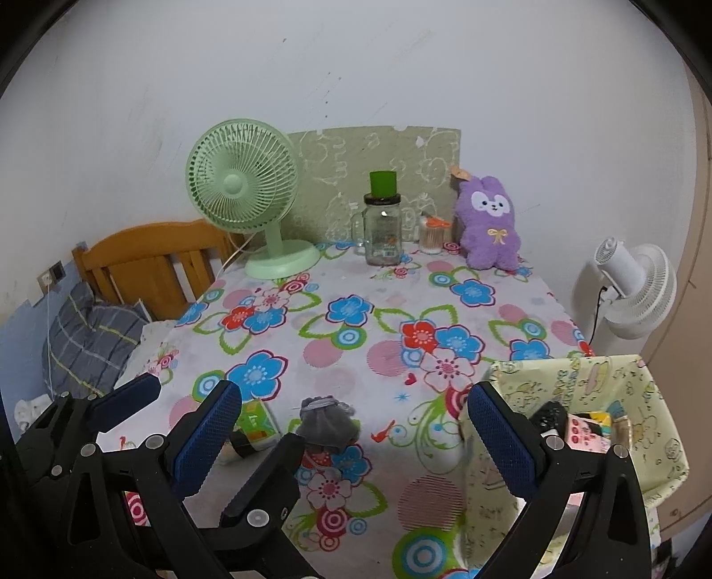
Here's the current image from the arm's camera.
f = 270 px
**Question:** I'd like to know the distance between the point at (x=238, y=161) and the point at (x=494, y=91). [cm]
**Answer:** roughly 56.9 centimetres

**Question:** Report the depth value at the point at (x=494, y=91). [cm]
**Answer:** roughly 41.9 centimetres

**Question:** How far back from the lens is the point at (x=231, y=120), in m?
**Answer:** roughly 0.341 metres

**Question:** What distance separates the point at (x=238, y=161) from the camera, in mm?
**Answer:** roughly 372 millimetres

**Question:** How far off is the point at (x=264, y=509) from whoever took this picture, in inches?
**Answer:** roughly 2.7 inches

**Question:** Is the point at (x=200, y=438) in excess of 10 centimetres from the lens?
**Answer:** nope

